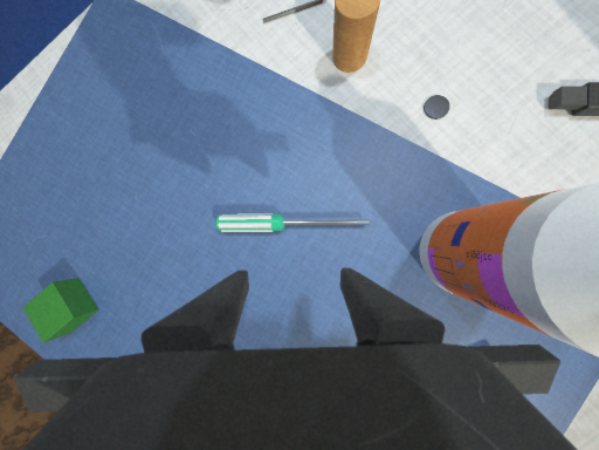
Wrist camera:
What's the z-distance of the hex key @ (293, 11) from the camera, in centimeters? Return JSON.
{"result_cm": 20.7}
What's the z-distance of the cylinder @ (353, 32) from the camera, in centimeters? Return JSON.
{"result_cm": 16.0}
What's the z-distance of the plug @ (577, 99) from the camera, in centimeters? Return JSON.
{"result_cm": 16.6}
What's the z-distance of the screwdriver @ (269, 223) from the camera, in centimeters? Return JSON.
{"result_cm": 18.3}
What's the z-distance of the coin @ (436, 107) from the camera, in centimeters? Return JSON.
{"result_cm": 18.7}
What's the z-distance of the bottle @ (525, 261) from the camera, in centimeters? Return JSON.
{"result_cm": 8.6}
